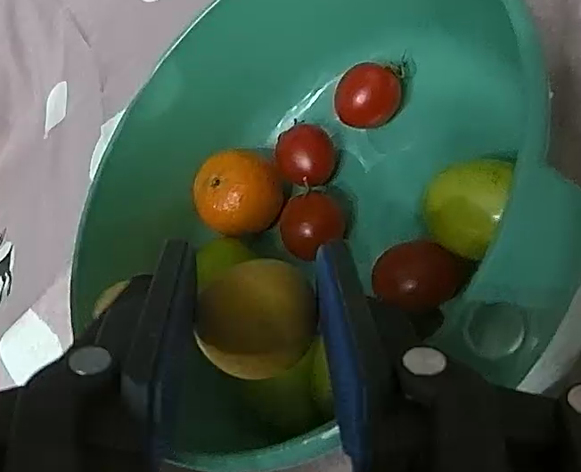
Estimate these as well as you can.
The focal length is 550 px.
Do you have the orange-yellow fruit in sight?

Yes

Can you see whether pixel x=352, y=67 or pixel x=2, y=305 is farther from the camera?

Pixel x=2, y=305

Depth of pixel x=277, y=458 from the viewer?

About 4.7in

